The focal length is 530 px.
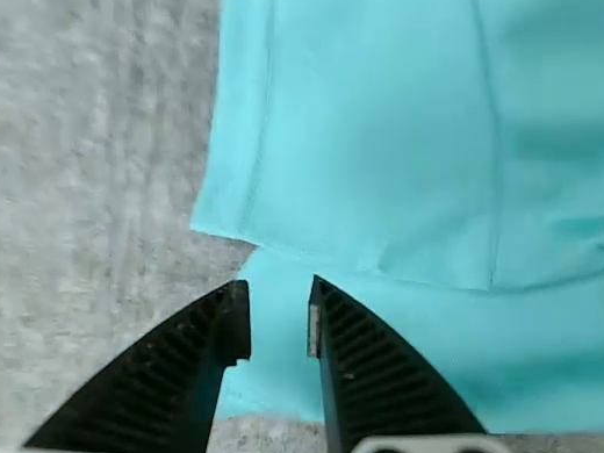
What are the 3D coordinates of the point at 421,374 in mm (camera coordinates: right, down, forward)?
(21, 26, 97)

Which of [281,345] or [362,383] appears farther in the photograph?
[281,345]

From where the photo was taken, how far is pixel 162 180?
18.3 cm

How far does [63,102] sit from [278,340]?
0.370 ft

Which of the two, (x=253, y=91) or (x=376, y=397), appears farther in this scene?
(x=253, y=91)

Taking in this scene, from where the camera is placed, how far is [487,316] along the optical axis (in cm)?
18.0

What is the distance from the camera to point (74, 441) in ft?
0.27

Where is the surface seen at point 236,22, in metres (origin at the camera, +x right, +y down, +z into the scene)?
(-0.021, -0.066, 0.169)

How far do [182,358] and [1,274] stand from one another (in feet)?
0.40

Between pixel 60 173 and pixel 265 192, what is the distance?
72 mm

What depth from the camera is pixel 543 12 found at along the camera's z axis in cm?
16.5

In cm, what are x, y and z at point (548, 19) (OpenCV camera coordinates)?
(7.5, -6.3, 16.6)

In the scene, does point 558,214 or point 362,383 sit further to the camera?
point 558,214

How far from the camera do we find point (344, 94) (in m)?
0.17

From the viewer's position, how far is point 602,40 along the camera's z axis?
16.7cm

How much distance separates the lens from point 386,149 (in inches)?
6.97

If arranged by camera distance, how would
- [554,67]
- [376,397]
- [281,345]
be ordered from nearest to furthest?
1. [376,397]
2. [554,67]
3. [281,345]

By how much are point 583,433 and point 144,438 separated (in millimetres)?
188

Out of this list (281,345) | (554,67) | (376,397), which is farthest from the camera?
(281,345)

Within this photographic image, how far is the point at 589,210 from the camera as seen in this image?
0.18 m

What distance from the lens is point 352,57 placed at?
0.559 feet

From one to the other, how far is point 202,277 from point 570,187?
0.13 meters
